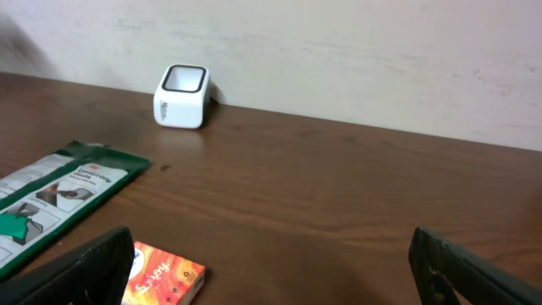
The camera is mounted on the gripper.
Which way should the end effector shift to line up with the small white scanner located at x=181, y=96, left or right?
left
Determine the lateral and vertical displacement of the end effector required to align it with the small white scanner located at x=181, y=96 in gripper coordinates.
15.5 centimeters left; 4.1 centimeters down
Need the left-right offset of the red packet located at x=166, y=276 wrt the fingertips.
8.3 centimeters left
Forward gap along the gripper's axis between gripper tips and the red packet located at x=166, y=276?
~8.7 centimeters
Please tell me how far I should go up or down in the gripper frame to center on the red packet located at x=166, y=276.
11.4 centimeters down
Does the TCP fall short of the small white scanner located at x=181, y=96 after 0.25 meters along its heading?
yes
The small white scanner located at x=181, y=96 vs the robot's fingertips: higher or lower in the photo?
higher
